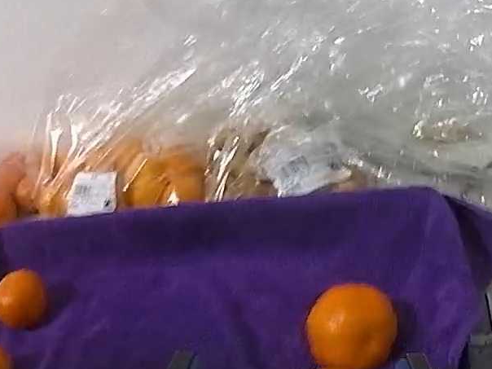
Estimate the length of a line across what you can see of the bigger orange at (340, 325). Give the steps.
Real span ≈ 4.2 cm
Edge pixels: (306, 320), (396, 335)
Span in pixels = sqrt((396 - 306)^2 + (335 - 320)^2) = 91 px
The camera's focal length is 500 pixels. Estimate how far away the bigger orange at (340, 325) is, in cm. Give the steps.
Distance from the camera = focal length * real span / span in pixels = 500 * 4.2 / 91 = 23.1 cm
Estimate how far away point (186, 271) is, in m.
0.319
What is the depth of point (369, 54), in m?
0.356
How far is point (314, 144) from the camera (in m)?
0.343
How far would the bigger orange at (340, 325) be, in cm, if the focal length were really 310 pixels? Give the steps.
Distance from the camera = focal length * real span / span in pixels = 310 * 4.2 / 91 = 14.3 cm
